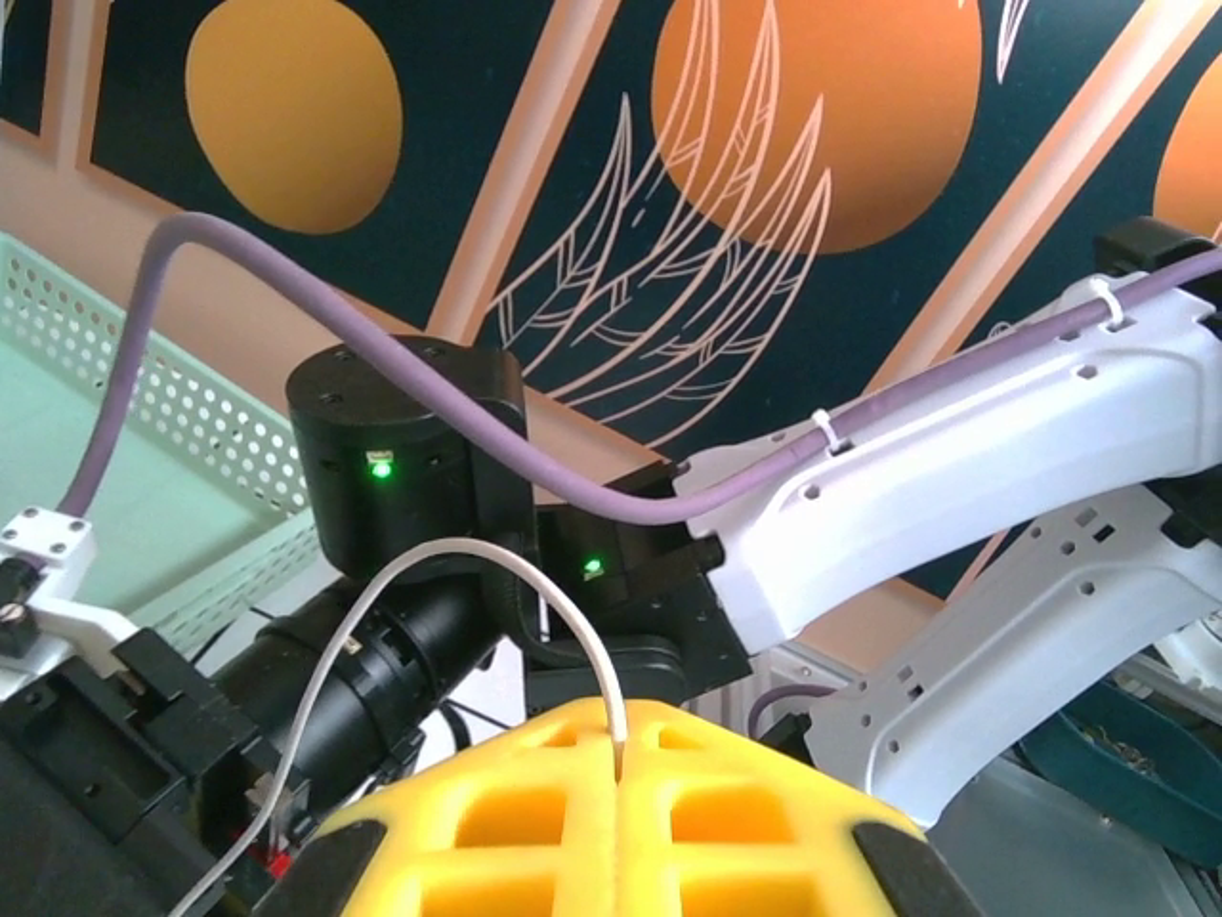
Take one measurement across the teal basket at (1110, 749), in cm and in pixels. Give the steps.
True size ≈ 10.6 cm
Edge pixels: (1112, 816), (1169, 719)
Apparent size = √((1169 − 1112)² + (816 − 719)²) = 113 px
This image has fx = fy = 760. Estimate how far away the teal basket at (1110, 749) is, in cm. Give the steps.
Distance = focal length × true size / apparent size = 760 × 10.6 / 113 = 71.3 cm
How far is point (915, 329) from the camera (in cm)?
59.6
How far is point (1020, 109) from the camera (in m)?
0.52
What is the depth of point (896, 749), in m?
0.35
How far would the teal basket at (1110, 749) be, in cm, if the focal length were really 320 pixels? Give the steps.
Distance = focal length × true size / apparent size = 320 × 10.6 / 113 = 30.0 cm
